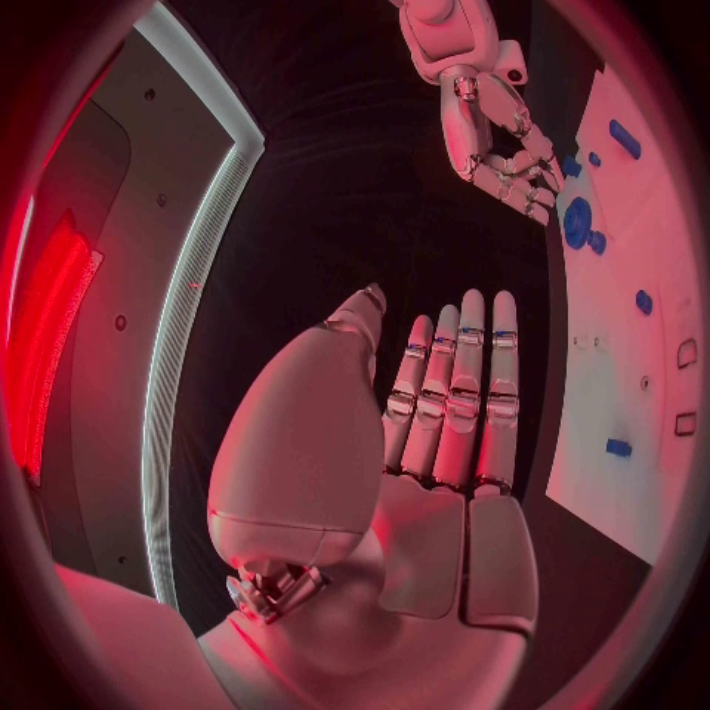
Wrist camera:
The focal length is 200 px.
I want to know how far pixel (240, 241) is from the camera. No need to be exact. Write numbers in words. -> nine hundred ninety-six millimetres
closest to cam between pixel (193, 343) and pixel (502, 207)? -> pixel (502, 207)
Report the depth value at pixel (404, 314). No need to be exact. Write numbers in words. -> six hundred sixty-six millimetres
What depth does the camera see pixel (227, 258) at? No need to be exact. Write numbers in words. -> one thousand seven millimetres
How far off is pixel (240, 241) from pixel (193, 343)? No need to be exact. Write numbers in words. -> five hundred eighty-one millimetres
Under 1400 millimetres from the camera, pixel (250, 305)? -> yes
